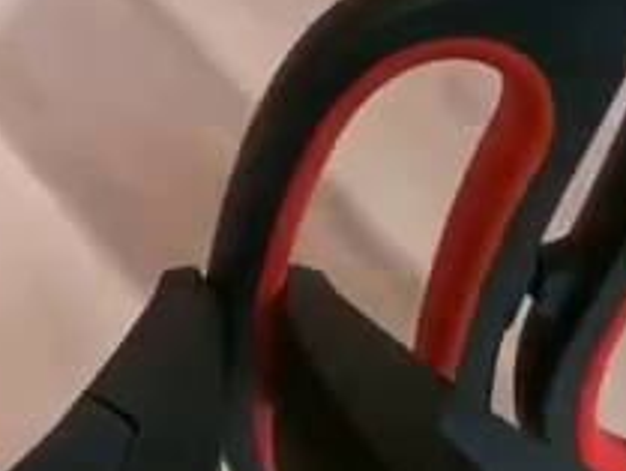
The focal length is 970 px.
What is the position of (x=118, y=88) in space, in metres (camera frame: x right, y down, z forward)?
(-0.037, -0.028, 0.181)

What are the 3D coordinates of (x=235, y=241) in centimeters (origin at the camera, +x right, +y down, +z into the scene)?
(-0.8, 0.1, 10.0)

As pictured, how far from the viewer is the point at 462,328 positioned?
11.0cm

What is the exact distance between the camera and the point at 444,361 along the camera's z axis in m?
0.112

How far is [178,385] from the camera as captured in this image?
0.252ft

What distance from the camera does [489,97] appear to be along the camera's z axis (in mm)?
192

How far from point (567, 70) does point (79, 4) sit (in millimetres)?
109

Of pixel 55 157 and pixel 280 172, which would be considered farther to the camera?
pixel 55 157

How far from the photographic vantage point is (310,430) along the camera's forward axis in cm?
8.2

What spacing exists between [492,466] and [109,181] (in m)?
0.127

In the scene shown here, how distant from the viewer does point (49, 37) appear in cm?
17.8

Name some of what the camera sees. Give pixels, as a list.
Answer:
- red-handled scissors (594, 199)

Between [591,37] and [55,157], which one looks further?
[55,157]

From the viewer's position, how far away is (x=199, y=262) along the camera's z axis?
0.185 meters

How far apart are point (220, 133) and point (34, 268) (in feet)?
0.143

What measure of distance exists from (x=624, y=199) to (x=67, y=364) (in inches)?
4.43

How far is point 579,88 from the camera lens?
0.327 feet
